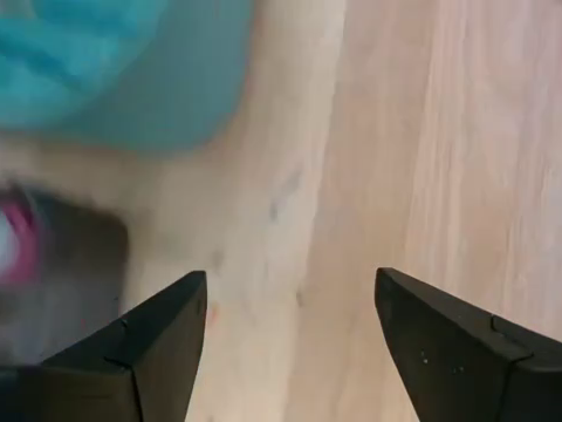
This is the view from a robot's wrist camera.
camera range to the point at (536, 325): 18.6 centimeters
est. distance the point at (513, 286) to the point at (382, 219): 6.8 centimeters
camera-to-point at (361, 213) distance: 20.4 centimeters
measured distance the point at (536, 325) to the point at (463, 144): 9.2 centimeters
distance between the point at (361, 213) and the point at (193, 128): 10.9 centimeters
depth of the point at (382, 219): 20.2 centimeters
